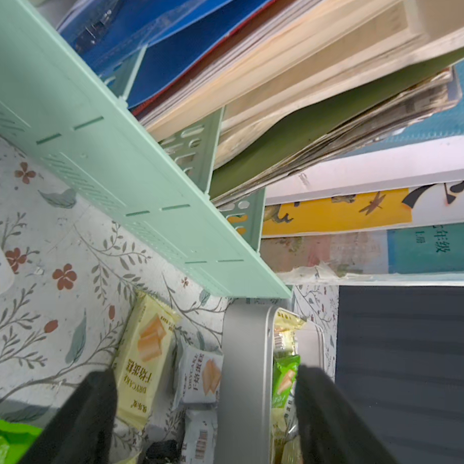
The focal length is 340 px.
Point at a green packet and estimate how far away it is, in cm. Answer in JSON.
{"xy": [284, 364], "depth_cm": 40.8}
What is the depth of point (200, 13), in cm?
16.8
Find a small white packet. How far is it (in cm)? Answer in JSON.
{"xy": [200, 364], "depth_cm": 30.9}
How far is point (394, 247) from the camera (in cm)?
27.0
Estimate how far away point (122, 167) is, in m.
0.206
